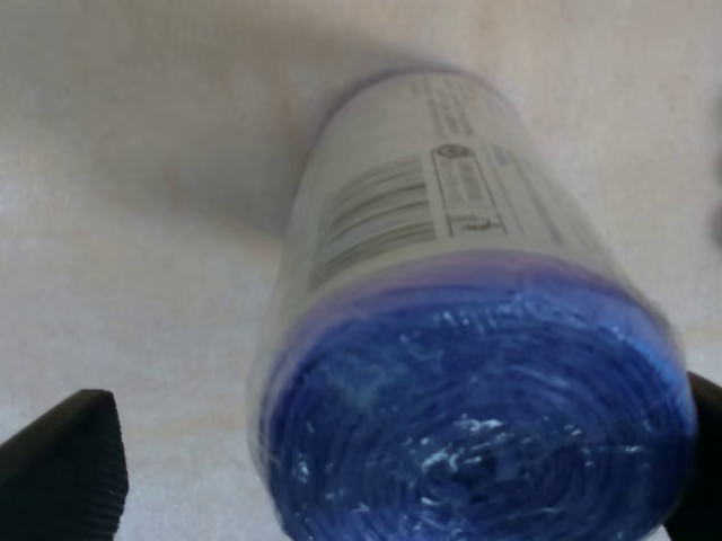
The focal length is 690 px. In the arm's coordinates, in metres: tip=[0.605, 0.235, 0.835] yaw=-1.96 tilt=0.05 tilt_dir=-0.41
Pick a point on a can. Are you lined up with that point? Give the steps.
Can: at (451, 339)
Spot straight below the gripper: (385, 431)
Gap right in the image: about 0.008 m
Gap up in the image: about 0.031 m
Image right, in the arm's axes = (cos(yaw), sin(yaw)) = (cos(-1.96), sin(-1.96)) = (-0.379, -0.925)
Image up, in the arm's axes = (-sin(yaw), cos(yaw)) = (0.925, -0.379)
Move = gap right * image right + gap up * image up = 0.008 * (-0.379, -0.925) + 0.031 * (0.925, -0.379) = (0.026, -0.019) m
Target = tip + move = (0.605, 0.235) + (0.026, -0.019) = (0.631, 0.216) m
Distance to move = sqrt(0.026^2 + (-0.019)^2) = 0.032 m
Lined up (within 0.02 m)? 0.032 >= 0.02, so no
